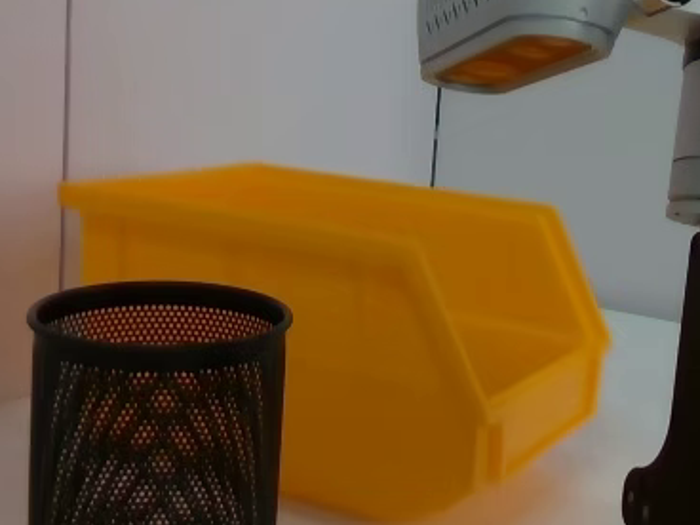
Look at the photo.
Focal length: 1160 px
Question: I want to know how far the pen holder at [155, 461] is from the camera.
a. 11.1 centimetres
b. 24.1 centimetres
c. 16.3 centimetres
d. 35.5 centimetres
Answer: d.

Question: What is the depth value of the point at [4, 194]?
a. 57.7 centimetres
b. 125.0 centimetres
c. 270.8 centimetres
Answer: a.

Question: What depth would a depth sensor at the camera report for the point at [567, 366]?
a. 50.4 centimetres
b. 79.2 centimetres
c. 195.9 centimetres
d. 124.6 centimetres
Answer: a.

